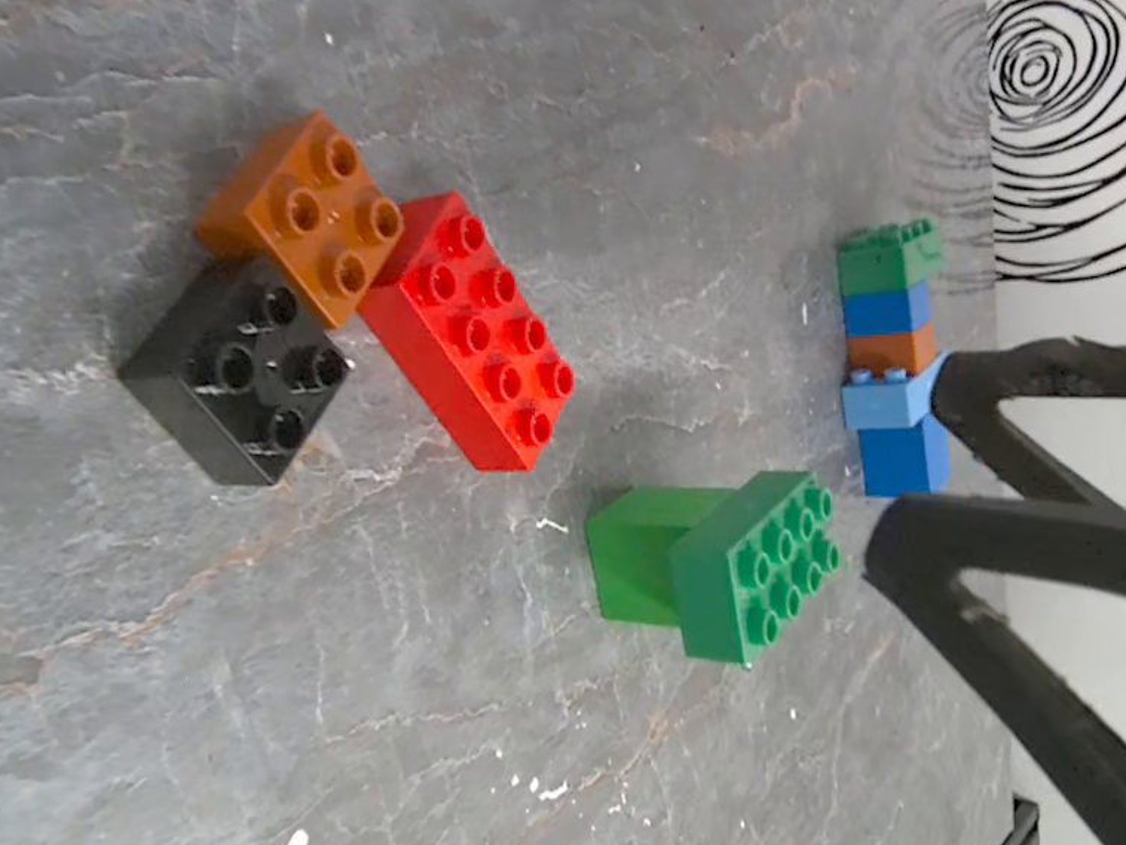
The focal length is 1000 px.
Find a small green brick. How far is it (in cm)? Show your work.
Position in the image: (755, 559)
Endpoints: (705, 517), (795, 614)
Size in pixels = √((795 - 705)² + (614 - 517)²) = 132 px
Actual size ≈ 3.6 cm
Depth = focal length × actual size / size in pixels = 1000 × 3.6 / 132 = 27.3 cm
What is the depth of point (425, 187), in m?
0.262
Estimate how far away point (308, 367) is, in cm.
20.3
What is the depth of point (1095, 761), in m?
0.156
